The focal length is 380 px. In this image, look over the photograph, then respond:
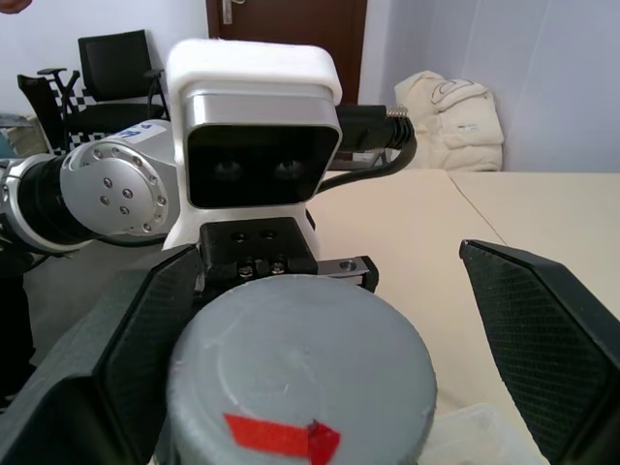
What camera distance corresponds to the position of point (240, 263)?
0.127m

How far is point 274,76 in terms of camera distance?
0.349ft

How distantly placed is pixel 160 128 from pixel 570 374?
0.771 ft

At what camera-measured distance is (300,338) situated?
0.074 metres

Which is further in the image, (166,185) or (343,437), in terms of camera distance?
(166,185)

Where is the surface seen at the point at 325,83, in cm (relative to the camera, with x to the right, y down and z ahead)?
(0.6, -4.2, 11.2)

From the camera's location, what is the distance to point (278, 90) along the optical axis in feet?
0.351

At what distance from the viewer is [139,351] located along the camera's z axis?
6.2 cm

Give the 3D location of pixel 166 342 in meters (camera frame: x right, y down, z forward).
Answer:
(-0.025, 0.021, 0.070)

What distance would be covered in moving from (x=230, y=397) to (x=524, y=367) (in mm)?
56

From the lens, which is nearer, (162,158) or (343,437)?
(343,437)

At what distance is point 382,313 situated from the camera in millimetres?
83

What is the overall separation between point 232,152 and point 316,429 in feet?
0.248

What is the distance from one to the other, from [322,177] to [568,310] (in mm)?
83

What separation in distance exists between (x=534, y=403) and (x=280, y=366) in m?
0.048

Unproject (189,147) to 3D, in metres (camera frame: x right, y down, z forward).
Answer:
(-0.031, -0.022, 0.104)

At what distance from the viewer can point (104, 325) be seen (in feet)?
0.198

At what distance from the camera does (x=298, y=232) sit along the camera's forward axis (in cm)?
14.3

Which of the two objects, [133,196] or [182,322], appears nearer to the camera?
[182,322]

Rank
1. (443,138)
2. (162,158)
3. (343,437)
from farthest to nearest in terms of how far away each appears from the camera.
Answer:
1. (443,138)
2. (162,158)
3. (343,437)

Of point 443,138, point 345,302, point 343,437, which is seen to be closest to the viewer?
point 343,437

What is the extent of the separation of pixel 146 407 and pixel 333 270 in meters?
0.084

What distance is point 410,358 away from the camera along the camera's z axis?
0.243ft
